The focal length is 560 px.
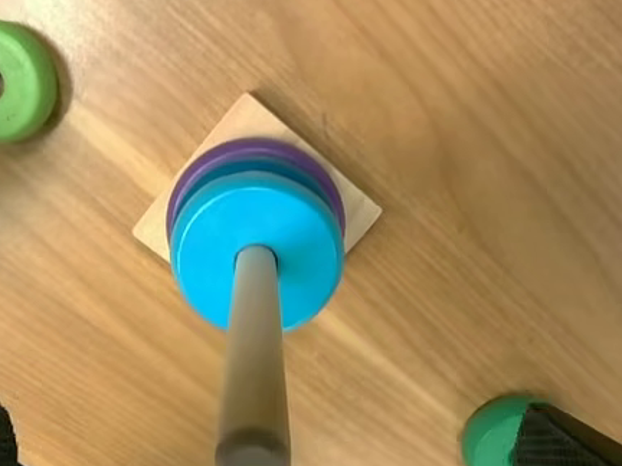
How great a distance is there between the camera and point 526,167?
0.280m

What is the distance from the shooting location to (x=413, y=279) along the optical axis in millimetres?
292

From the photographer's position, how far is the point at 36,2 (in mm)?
238

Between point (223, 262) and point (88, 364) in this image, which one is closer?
point (223, 262)

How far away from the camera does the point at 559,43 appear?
264 mm

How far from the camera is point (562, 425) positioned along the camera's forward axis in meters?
0.084

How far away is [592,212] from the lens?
0.950 feet

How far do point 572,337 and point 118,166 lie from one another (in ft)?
0.827

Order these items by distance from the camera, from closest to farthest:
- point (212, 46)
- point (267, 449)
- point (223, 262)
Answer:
point (267, 449) → point (223, 262) → point (212, 46)

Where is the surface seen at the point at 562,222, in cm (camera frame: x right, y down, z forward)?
(12.5, -0.5, 29.0)

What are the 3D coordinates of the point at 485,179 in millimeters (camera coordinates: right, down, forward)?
(84, -26, 280)

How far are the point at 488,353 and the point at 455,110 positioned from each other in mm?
132

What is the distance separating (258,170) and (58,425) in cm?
19.9

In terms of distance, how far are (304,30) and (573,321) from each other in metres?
0.205

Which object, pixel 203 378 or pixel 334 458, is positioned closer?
pixel 203 378

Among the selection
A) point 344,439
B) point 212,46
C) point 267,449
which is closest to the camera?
point 267,449

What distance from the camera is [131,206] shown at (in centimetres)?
26.8

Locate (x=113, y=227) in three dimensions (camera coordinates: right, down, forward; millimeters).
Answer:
(-98, -2, 271)

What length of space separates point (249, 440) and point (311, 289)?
0.104m

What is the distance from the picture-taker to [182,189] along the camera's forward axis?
22.9 centimetres

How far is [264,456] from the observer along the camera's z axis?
0.101 m

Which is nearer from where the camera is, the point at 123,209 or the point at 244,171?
the point at 244,171

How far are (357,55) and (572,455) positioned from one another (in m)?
0.211
